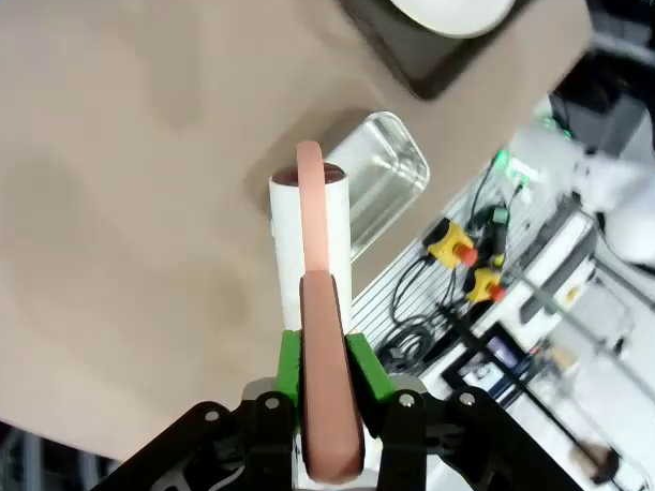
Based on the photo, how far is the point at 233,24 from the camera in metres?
0.323

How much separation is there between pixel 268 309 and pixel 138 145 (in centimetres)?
28.0

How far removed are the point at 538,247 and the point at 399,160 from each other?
779 mm

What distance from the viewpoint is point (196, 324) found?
482 millimetres

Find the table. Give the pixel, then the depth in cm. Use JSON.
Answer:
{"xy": [121, 202], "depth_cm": 36.1}

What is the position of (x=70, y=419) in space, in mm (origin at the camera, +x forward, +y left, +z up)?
(462, 394, -266)

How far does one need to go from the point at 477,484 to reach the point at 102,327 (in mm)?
460

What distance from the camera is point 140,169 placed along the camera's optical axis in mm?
354

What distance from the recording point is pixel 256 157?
1.335 feet

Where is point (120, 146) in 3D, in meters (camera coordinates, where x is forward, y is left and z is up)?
(0.333, 0.200, 0.097)

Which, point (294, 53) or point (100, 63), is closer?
point (100, 63)

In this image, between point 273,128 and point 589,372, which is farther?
point 589,372

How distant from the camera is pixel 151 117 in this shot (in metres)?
0.334

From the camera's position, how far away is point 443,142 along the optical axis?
51.0cm

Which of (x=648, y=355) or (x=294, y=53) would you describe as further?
(x=648, y=355)

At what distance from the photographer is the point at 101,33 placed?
10.64 inches

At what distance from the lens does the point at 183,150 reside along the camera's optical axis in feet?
1.201

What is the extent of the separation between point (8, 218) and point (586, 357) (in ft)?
6.950

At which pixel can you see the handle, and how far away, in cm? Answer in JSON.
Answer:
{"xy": [329, 406], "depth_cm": 11.1}
